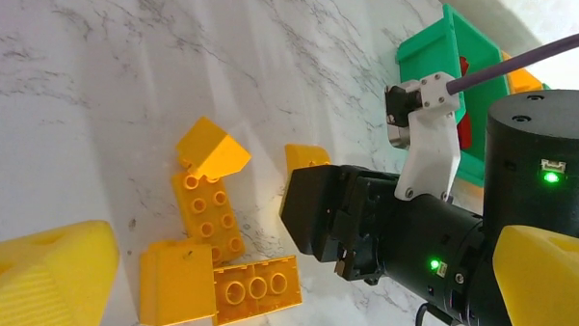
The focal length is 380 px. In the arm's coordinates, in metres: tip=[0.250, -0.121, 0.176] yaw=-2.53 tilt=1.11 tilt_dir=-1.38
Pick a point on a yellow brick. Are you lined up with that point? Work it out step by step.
Yellow brick: at (307, 158)
Spot straight below the gripper: (120, 273)
Gap right in the image ≈ 0.118 m
Gap up in the image ≈ 0.092 m
Image right, in the arm's axes = (cos(yaw), sin(yaw)) = (cos(-2.53), sin(-2.53)) = (-0.819, -0.574)
Image up, in the arm's axes = (-sin(yaw), cos(yaw)) = (0.574, -0.819)
Move = gap right · image right + gap up · image up = 0.118 · (-0.819, -0.574) + 0.092 · (0.574, -0.819) = (-0.044, -0.143) m
New position = tip + move = (0.250, -0.121) + (-0.044, -0.143) = (0.206, -0.264) m
Length of the move = √((-0.044)² + (-0.143)²) = 0.150 m
Lined up (within 0.02 m)? 0.150 ≥ 0.02, so no
